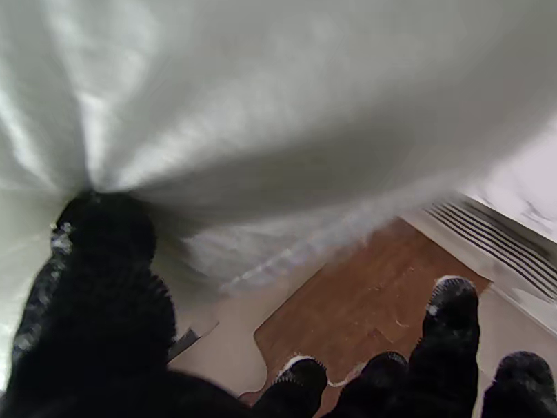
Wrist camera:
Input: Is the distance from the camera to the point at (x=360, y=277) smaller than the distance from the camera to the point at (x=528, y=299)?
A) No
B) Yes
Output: A
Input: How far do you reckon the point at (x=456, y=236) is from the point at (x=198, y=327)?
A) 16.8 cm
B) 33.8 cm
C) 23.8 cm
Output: B
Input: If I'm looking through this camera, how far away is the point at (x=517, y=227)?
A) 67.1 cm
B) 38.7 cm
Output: B
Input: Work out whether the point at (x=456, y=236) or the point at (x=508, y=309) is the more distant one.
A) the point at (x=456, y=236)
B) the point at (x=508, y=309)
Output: A
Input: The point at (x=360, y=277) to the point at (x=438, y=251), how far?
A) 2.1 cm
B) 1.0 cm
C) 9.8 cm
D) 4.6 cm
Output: C
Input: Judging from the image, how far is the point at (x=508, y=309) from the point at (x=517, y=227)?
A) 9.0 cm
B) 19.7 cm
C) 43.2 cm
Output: A
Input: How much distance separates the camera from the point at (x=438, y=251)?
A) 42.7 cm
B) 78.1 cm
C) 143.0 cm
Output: A
